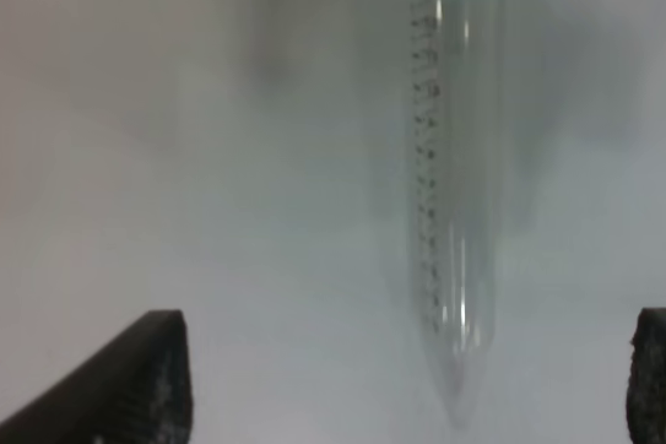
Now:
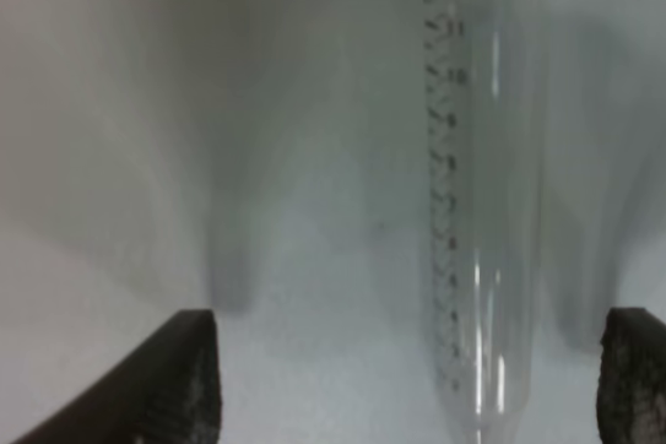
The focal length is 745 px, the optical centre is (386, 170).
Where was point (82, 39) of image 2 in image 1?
[167, 69]
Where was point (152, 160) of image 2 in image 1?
[214, 161]
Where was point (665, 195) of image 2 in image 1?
[606, 192]
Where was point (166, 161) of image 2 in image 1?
[224, 162]
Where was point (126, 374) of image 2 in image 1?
on the gripper
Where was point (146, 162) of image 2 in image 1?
[209, 163]
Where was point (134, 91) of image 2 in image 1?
[203, 108]
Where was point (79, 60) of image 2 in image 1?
[163, 84]
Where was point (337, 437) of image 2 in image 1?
[351, 392]
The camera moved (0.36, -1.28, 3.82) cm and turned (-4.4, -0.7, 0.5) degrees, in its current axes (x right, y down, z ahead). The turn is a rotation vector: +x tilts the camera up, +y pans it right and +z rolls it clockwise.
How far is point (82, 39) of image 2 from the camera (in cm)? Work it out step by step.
Same point in image 1: (167, 69)
Lens distortion: small
With the camera's turn undone = (167, 69) rotated by (4.4, 0.7, -0.5) degrees = (173, 12)
Parallax in x = 173 − 82 = 91 px
Pixels from centre = 173 − 386 = -213 px
Depth = (focal length × move right − pixels from centre × move ahead) ÷ parallax = (745 × 0.36 − (-213) × 3.82) ÷ 91 = (268.2 − (-813.66)) ÷ 91 = 1081.86 ÷ 91 = 11.9 cm
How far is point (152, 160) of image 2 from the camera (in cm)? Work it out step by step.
Same point in image 1: (214, 161)
Lens distortion: small
With the camera's turn undone = (214, 161) rotated by (4.4, 0.7, -0.5) degrees = (223, 105)
Parallax in x = 223 − 152 = 71 px
Pixels from centre = 223 − 386 = -163 px
Depth = (focal length × move right − pixels from centre × move ahead) ÷ parallax = (745 × 0.36 − (-163) × 3.82) ÷ 71 = (268.2 − (-622.66)) ÷ 71 = 890.86 ÷ 71 = 12.5 cm
